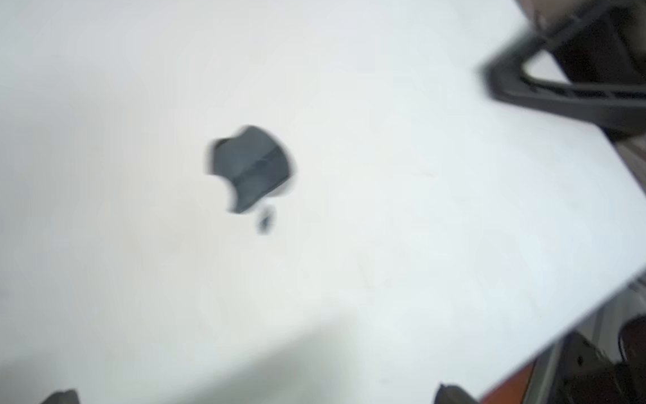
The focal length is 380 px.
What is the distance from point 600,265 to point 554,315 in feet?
0.107

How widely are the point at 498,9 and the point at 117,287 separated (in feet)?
0.688

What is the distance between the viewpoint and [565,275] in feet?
0.596

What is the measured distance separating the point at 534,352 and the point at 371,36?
14.1 centimetres

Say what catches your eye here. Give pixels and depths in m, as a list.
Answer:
- logo (250, 168): 0.148 m

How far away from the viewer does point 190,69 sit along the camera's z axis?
15.1 centimetres

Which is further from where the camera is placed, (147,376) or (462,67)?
(462,67)

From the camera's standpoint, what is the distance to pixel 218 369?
0.132m

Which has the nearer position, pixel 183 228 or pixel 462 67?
pixel 183 228

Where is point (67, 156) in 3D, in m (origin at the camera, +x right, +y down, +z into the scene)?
(-0.097, -0.016, 0.128)

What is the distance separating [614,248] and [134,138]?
21.1 centimetres

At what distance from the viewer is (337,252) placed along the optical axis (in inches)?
6.00

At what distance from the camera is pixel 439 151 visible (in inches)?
6.81

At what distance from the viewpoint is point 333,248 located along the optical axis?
152 mm

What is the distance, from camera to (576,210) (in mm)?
191

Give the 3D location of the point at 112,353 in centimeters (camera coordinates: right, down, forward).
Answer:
(-7.3, 4.9, 12.2)

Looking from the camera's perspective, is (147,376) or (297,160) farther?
(297,160)

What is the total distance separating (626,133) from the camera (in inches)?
8.06
